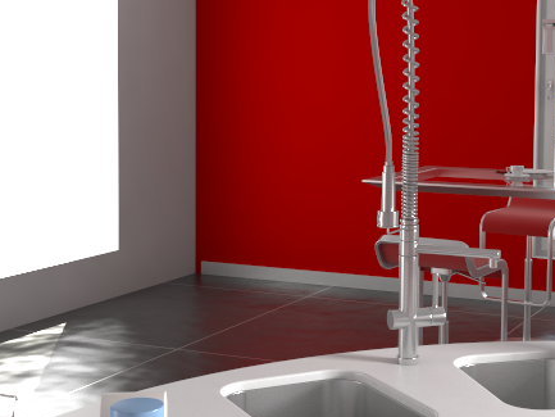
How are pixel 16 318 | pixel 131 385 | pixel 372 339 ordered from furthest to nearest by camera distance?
pixel 16 318 > pixel 372 339 > pixel 131 385

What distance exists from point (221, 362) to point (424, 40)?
2.66m

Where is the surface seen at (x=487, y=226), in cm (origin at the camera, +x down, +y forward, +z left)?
(10, 591, -110)

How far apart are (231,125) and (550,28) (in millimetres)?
3579

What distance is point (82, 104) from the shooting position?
7.56m

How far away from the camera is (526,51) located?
7015mm

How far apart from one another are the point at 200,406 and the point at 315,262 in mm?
5725

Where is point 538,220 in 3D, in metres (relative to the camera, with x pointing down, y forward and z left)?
(0.06, 5.77, -1.35)

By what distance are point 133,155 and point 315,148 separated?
3.96 feet

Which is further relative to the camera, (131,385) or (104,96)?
(104,96)

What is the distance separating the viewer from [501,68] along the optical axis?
280 inches

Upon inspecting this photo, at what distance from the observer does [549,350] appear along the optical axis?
2.55m

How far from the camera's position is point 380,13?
24.5 ft

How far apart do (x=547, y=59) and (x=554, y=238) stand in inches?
45.2

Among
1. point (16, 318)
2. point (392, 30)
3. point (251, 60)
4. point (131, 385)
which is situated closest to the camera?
point (131, 385)

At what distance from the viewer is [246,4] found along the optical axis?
26.0ft

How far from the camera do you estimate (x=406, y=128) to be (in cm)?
241

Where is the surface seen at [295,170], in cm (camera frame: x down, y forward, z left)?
(-27, 789, -13)

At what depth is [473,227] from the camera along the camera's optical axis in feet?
24.0

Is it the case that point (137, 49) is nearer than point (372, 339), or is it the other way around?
point (372, 339)

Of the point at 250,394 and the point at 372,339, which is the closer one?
the point at 250,394

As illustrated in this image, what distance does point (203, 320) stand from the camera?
22.5 ft

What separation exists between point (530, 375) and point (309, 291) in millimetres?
5123
